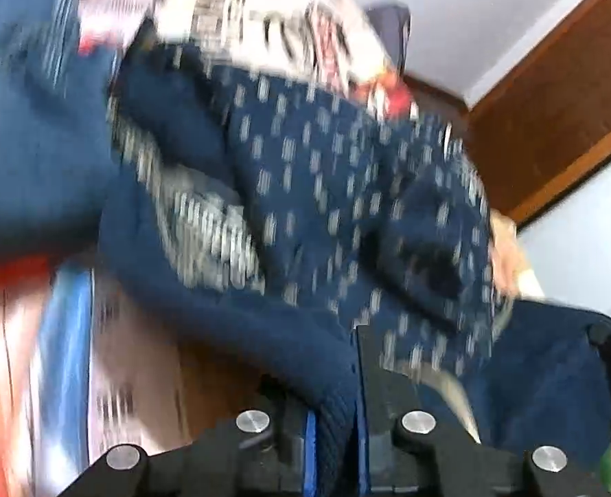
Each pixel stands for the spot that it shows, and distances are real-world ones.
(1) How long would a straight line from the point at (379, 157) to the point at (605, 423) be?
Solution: 12.2 inches.
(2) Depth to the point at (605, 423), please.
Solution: 10.1 inches.
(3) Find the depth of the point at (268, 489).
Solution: 2.8 inches.
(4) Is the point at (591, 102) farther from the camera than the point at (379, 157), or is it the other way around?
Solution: The point at (591, 102).
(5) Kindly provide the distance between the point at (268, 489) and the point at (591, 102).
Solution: 85.1 inches.
